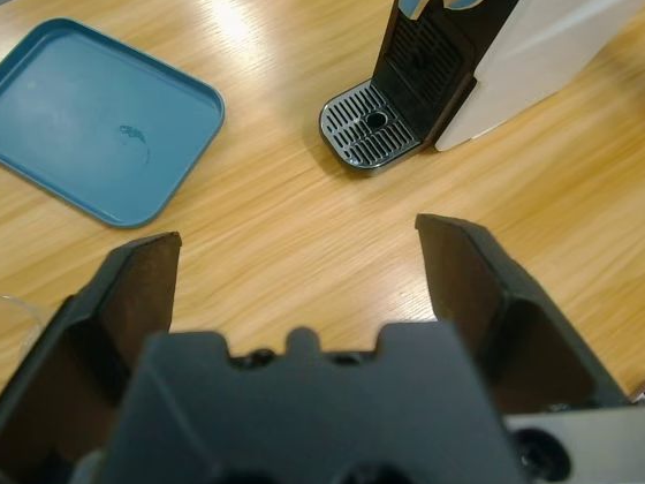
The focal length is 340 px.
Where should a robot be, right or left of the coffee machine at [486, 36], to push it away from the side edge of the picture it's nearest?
right
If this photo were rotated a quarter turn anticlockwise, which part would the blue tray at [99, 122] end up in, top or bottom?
bottom
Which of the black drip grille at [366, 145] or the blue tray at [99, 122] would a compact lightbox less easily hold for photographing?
the blue tray
